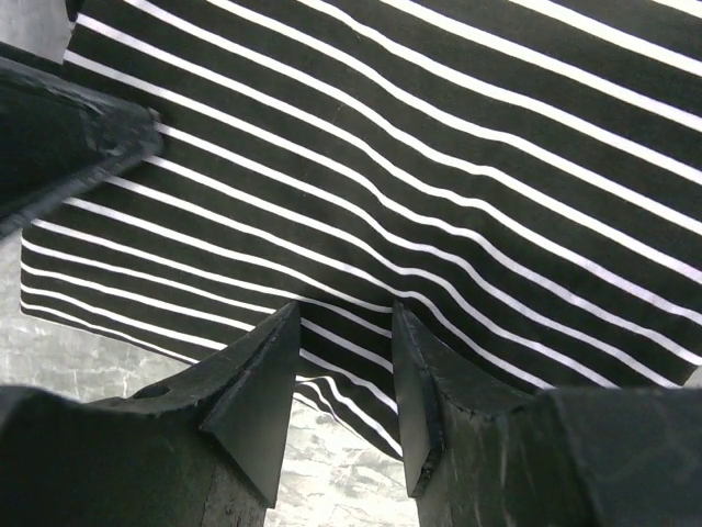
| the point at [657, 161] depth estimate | 4 inches |
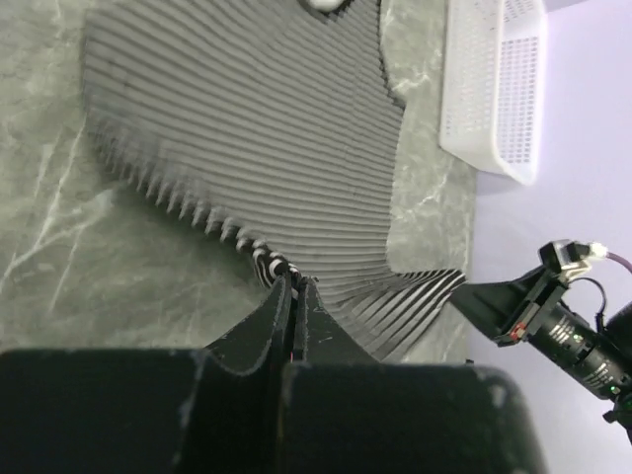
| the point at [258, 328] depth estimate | 4 inches |
